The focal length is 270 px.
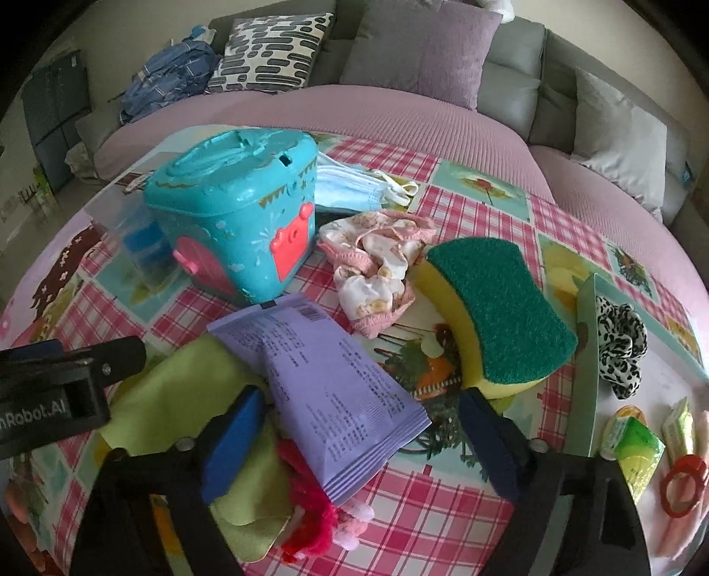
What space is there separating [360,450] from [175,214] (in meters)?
0.125

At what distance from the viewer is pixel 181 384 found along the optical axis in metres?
0.114

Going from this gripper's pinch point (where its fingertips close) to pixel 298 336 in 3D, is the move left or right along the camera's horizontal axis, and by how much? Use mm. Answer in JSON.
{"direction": "left", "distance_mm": 27}

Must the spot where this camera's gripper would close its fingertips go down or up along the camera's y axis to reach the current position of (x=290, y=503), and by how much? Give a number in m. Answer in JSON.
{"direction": "down", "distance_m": 0.042}

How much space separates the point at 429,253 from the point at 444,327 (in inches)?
1.75

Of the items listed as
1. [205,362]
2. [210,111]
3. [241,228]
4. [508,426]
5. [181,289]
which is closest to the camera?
[508,426]

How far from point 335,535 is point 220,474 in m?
0.050

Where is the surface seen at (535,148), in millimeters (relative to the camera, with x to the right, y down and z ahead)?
(535, -497, 585)

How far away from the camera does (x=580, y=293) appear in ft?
0.559

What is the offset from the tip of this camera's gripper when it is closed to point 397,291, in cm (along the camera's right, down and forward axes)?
(2.0, -4.8, 2.0)

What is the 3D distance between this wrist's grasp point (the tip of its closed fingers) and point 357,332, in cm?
3.4

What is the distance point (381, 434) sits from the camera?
0.103 m

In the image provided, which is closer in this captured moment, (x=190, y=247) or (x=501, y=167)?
(x=190, y=247)

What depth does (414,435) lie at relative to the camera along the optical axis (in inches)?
4.52

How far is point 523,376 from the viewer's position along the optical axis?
11.2 cm

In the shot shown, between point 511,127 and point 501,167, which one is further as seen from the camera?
point 511,127

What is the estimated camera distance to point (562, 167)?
0.453m

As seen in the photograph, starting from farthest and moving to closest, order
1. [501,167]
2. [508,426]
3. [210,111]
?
[210,111] → [501,167] → [508,426]

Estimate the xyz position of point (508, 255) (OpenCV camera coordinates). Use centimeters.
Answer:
(9.7, -3.7, 15.6)

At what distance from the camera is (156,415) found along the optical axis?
10.5cm

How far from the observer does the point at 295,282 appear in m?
0.171

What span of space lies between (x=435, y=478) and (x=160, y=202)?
180mm

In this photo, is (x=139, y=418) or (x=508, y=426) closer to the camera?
(x=508, y=426)

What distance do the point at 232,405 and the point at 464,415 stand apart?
0.293ft

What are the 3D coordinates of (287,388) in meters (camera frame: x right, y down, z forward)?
(-0.027, 0.028, 0.096)

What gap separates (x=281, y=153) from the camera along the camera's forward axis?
104 millimetres

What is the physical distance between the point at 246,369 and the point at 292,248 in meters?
0.070
